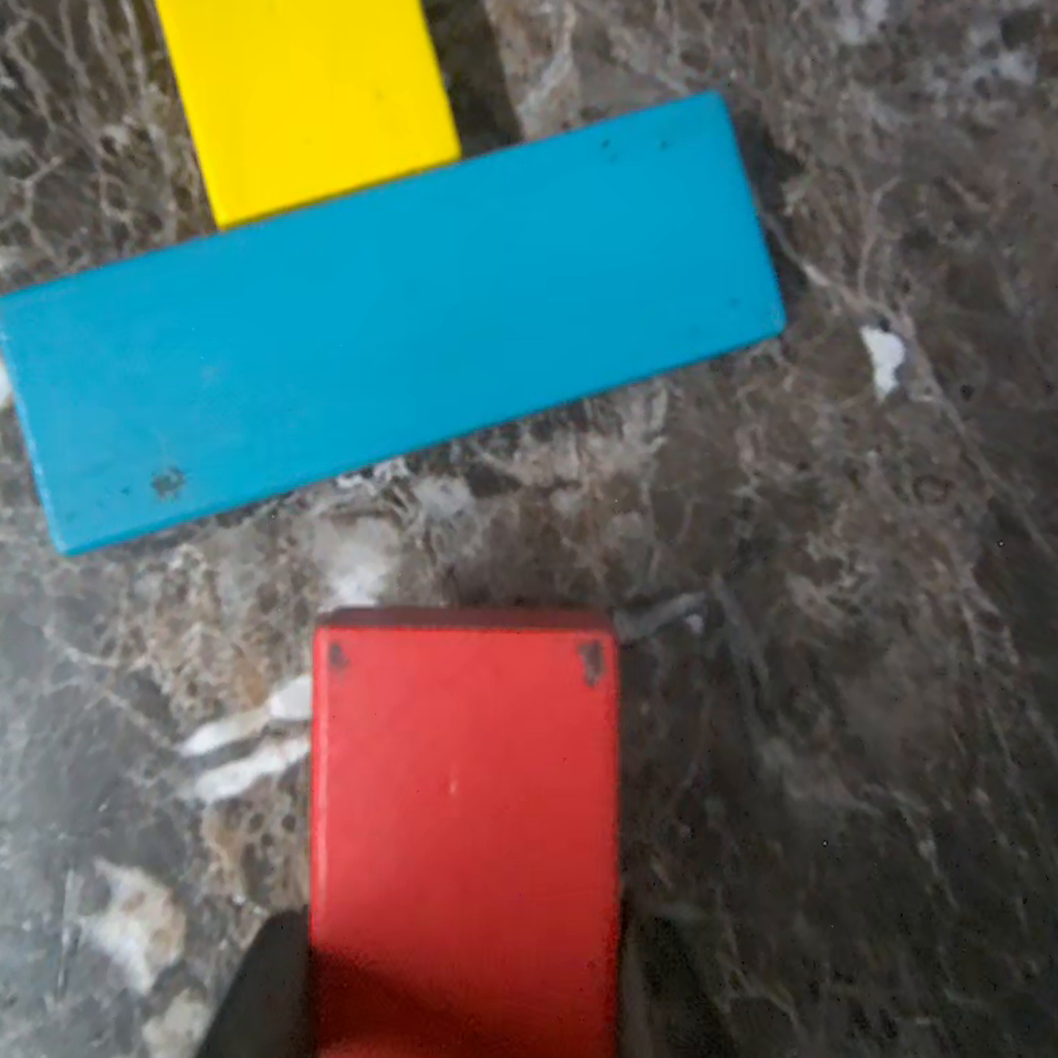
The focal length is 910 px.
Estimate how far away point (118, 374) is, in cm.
10.4
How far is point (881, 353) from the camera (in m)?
0.126
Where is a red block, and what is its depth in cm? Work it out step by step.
Location: (464, 909)
Endpoints: (310, 919), (618, 919)
Apparent size = 618 - 310 = 308 px
True size ≈ 2.9 cm
Distance from the camera = focal length * true size / apparent size = 910 * 2.9 / 308 = 8.6 cm
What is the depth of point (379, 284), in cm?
10.6
